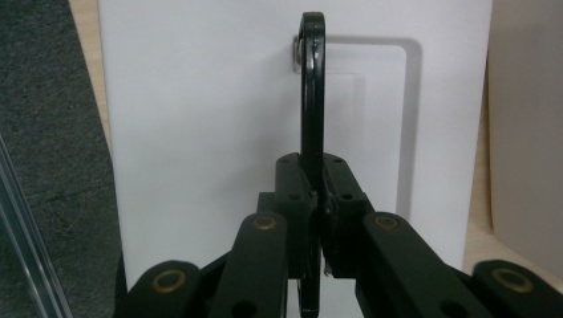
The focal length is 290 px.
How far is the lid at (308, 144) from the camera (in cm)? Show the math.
Physical size ≈ 22.1 cm
Edge pixels: (112, 144), (474, 144)
Size in the image = 474 - 112 = 362 px
Depth = focal length * physical size / size in the image = 290 * 22.1 / 362 = 17.7 cm
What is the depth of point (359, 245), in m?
0.08
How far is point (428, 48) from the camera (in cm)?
16.6
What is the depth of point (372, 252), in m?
0.07
